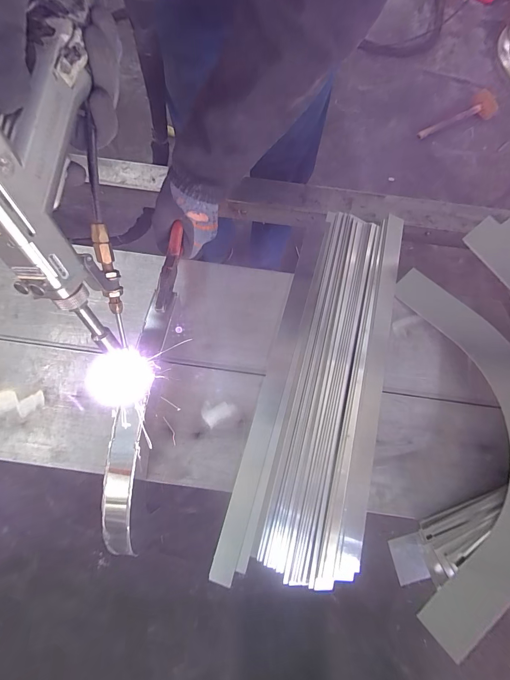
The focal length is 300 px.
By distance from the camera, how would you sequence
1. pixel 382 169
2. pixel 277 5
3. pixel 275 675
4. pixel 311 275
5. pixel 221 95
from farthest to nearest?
pixel 382 169, pixel 275 675, pixel 311 275, pixel 221 95, pixel 277 5

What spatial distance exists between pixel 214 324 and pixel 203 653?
1.047m

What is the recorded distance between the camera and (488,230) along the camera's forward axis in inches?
15.52

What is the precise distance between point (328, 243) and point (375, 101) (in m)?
1.292

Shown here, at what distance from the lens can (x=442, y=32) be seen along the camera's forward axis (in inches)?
51.83

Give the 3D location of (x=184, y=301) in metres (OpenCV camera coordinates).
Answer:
(-0.099, -0.055, 0.425)

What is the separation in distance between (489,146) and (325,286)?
4.479ft

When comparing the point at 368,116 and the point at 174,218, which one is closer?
the point at 174,218

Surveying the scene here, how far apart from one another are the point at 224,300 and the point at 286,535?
0.311 metres

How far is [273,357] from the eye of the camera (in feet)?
1.359

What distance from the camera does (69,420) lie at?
392 mm

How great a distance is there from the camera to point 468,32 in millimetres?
1330

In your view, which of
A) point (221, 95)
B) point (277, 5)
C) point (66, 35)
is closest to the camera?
point (66, 35)

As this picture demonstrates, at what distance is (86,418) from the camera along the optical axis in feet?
1.289

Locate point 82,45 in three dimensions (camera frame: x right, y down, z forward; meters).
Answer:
(-0.122, -0.209, 0.216)

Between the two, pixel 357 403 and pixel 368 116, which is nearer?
pixel 357 403

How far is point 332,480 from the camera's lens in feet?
1.232

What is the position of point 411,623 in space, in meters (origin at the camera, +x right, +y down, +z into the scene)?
(0.481, 0.872, 0.935)

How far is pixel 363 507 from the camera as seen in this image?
0.375m

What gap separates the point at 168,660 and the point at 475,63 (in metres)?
2.466

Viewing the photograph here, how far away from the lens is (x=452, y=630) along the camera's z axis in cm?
31.3

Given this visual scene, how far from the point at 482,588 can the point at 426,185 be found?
4.254 feet
